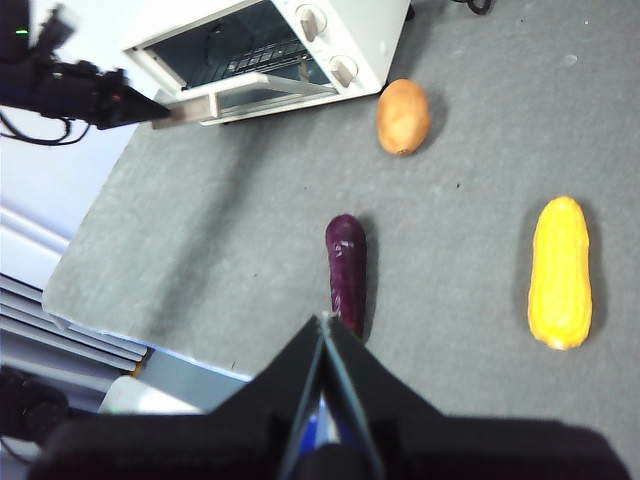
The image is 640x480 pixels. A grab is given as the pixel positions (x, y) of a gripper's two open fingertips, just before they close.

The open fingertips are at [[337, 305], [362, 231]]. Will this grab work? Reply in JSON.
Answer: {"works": false, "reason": "too_narrow"}

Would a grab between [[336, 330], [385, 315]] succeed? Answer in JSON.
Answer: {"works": false, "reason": "off_balance"}

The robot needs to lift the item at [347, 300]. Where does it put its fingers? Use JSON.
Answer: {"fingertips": [[322, 254], [381, 282]]}

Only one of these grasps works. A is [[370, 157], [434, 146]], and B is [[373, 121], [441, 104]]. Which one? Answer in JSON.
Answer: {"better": "B", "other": "slips"}

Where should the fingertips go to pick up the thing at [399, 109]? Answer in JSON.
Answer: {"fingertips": [[375, 126], [437, 113]]}

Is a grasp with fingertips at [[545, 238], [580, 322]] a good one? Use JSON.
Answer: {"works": false, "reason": "too_narrow"}

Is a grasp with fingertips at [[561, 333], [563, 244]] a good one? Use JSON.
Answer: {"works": false, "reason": "too_narrow"}

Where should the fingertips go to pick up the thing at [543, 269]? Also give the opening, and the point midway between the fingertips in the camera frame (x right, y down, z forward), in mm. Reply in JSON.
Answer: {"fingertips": [[522, 273], [606, 274]], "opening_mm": 62, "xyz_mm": [194, 29, 375]}

